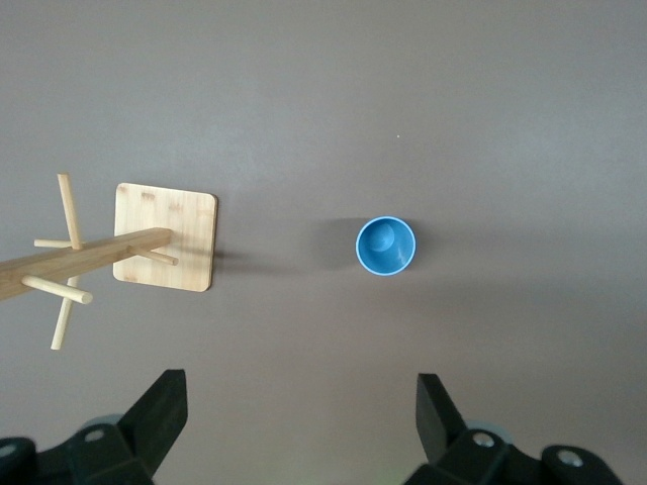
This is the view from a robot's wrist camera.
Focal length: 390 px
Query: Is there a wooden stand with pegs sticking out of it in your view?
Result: Yes, a wooden stand with several pegs is on the left side.
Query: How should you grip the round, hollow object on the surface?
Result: Grip it gently by its sides or rim, without squeezing too hard, and keep it level.
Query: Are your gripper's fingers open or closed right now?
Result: Your gripper is open, with its two dark fingers spread wide apart.
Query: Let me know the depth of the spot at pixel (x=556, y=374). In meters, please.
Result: 0.646
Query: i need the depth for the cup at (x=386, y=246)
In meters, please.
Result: 0.622
